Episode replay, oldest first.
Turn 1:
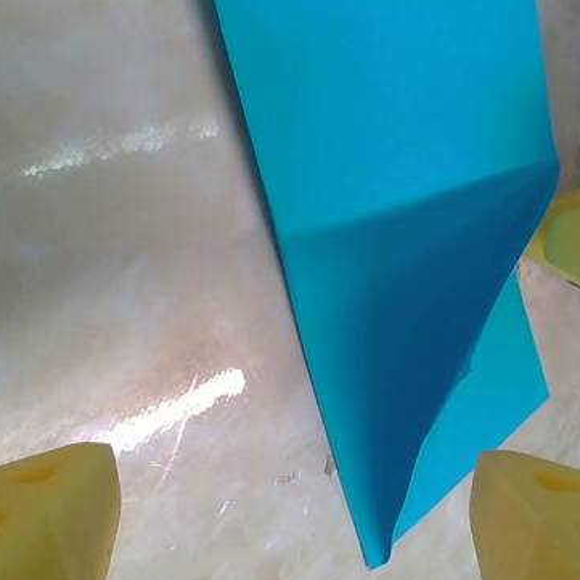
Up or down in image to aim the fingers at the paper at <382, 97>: up
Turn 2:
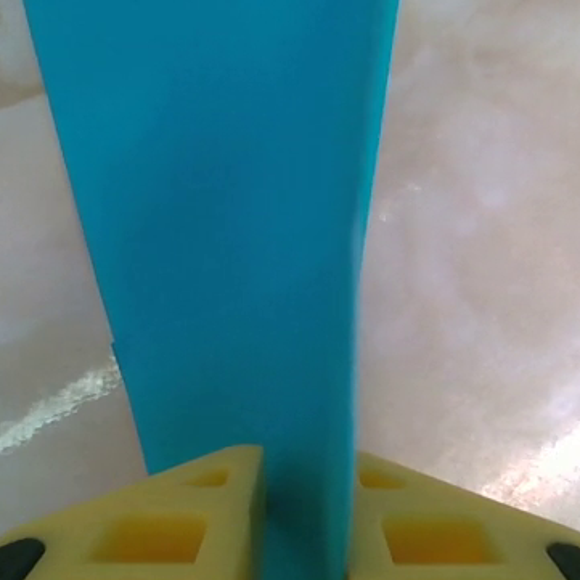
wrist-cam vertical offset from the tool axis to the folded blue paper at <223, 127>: up by 4 cm
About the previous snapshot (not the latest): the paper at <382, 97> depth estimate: 17 cm
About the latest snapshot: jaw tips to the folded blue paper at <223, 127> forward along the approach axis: 3 cm
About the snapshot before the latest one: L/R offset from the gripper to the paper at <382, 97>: right by 2 cm
